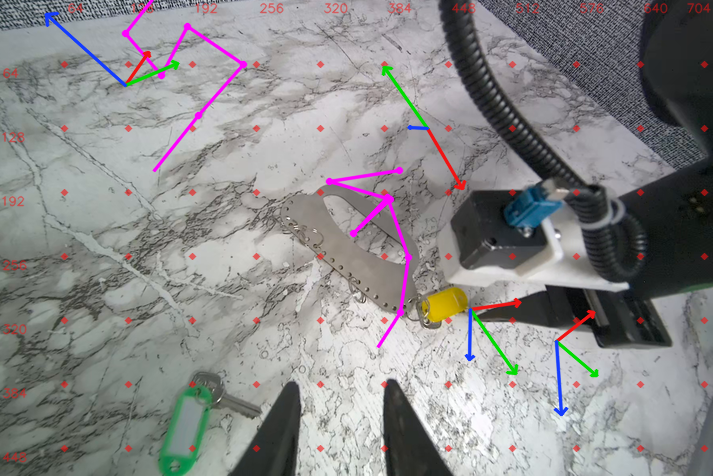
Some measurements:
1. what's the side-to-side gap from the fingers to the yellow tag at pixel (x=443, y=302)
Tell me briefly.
From here, 9.6 cm to the right.
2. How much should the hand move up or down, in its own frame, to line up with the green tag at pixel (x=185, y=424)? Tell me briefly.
It's 9.4 cm down.
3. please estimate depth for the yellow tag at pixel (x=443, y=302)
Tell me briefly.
About 24.4 cm.
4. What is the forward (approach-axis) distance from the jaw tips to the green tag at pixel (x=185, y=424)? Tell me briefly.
The green tag at pixel (x=185, y=424) is 4.9 cm ahead.
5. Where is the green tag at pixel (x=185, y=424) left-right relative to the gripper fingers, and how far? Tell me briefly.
Best guess: 10.1 cm to the left.
